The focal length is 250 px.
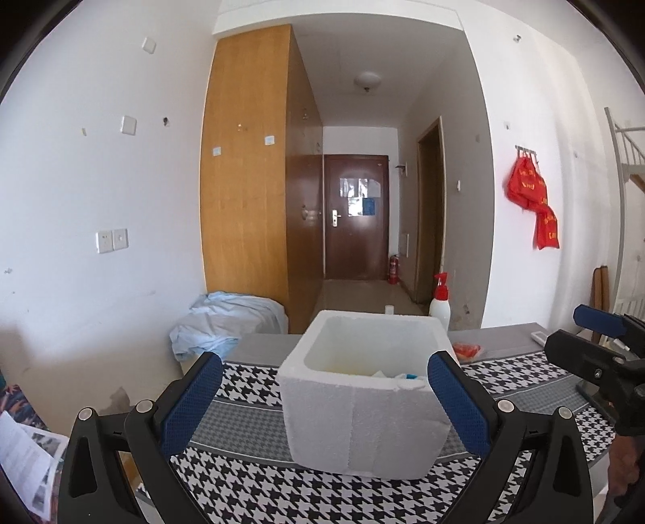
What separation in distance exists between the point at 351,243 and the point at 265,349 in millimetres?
3480

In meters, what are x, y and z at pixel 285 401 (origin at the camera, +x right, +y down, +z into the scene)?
(-0.039, 0.120, 0.224)

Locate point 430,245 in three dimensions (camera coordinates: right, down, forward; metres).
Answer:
(1.244, -0.409, 2.719)

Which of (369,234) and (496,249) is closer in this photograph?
(496,249)

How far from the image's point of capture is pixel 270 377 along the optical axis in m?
0.461

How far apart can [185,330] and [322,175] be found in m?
3.126

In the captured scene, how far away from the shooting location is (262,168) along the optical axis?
4.428 feet

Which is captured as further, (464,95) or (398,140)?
(398,140)

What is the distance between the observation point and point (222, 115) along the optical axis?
126.2 centimetres

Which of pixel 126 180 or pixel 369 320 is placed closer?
pixel 369 320

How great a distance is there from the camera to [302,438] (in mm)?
235

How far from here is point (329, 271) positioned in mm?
4047

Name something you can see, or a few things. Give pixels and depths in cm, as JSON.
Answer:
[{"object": "houndstooth tablecloth", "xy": [250, 479], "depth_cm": 22.9}, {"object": "white foam box", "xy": [365, 393], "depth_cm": 20.0}]

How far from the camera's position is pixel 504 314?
4.412 ft

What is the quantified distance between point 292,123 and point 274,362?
1523 mm

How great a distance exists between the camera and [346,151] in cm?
356.5

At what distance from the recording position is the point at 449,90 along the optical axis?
1.435 metres

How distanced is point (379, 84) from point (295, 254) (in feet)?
7.021
